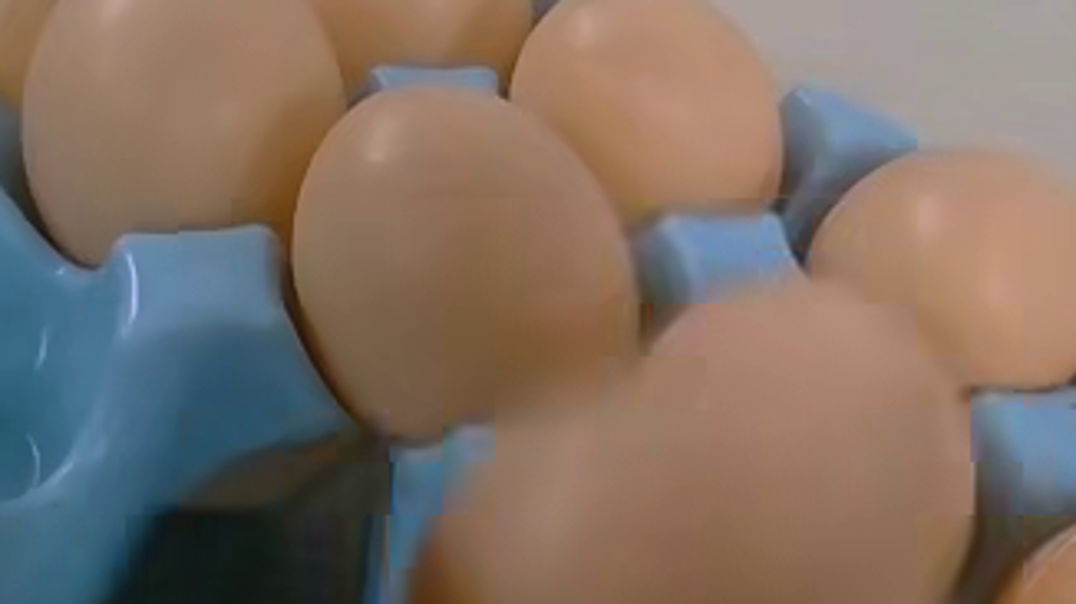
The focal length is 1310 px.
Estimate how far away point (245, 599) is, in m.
0.071
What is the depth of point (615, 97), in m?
0.173
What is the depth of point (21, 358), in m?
0.157
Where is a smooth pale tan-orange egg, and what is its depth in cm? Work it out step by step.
Pixel: (183, 90)
Opposite edges: (25, 112), (336, 69)
Apparent size = √((336 − 25)² + (112 − 69)²) = 314 px
Actual size ≈ 3.7 cm
Depth = focal length × actual size ÷ apparent size = 1310 × 3.7 ÷ 314 = 15.4 cm
